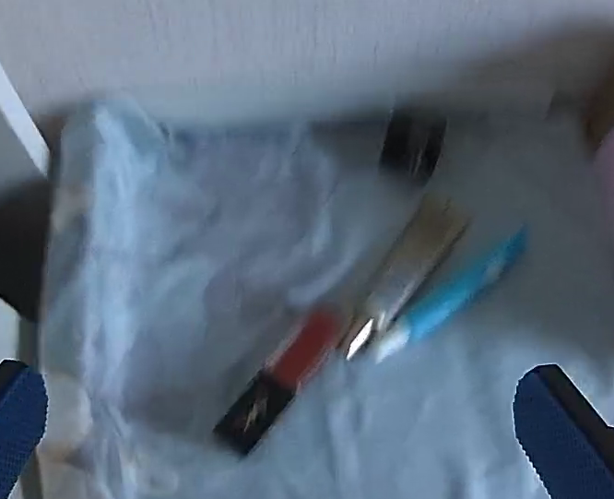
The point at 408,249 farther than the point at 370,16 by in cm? 4.4 cm
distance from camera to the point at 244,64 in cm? 29.0 cm
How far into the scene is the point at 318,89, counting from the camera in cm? 31.5 cm
